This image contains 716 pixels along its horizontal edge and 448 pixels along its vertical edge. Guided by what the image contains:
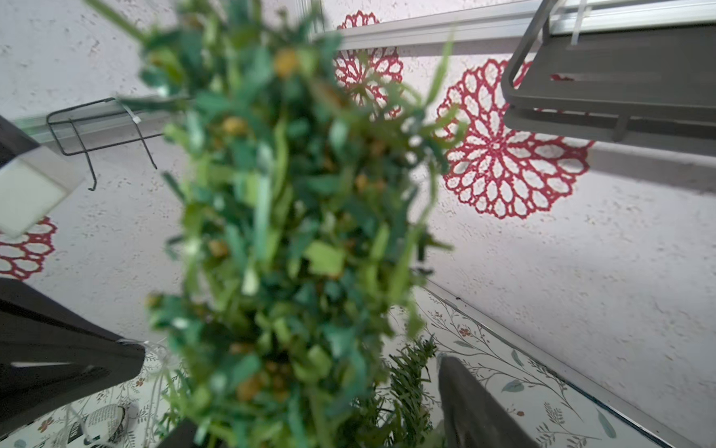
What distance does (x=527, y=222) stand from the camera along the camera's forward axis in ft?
1.315

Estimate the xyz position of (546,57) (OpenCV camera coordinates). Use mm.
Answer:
(186, -153, 272)

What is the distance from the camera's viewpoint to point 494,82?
0.358 meters

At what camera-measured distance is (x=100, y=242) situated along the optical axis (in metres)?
0.437

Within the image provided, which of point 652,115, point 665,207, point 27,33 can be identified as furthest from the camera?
point 27,33

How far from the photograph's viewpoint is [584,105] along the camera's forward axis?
20.1cm

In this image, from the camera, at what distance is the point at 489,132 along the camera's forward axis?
1.276 feet

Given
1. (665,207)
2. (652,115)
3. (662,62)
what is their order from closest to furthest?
(652,115), (662,62), (665,207)

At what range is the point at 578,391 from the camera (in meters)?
0.386

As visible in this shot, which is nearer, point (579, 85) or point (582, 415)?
point (579, 85)

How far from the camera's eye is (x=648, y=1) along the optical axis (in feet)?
0.734

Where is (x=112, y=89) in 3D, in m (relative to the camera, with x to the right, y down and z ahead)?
(-0.365, -0.186, 0.384)

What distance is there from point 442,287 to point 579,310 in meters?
0.227

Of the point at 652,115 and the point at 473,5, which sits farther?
the point at 473,5

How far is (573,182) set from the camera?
1.116ft

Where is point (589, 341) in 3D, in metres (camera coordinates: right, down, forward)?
(0.331, 0.156, 0.404)

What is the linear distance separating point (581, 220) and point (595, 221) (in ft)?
0.045

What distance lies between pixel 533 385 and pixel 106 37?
755 millimetres

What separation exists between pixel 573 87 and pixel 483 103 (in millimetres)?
139

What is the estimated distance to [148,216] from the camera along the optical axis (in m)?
0.472

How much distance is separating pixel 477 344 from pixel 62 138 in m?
0.675

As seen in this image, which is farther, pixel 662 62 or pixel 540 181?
pixel 540 181

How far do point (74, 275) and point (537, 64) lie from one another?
703mm
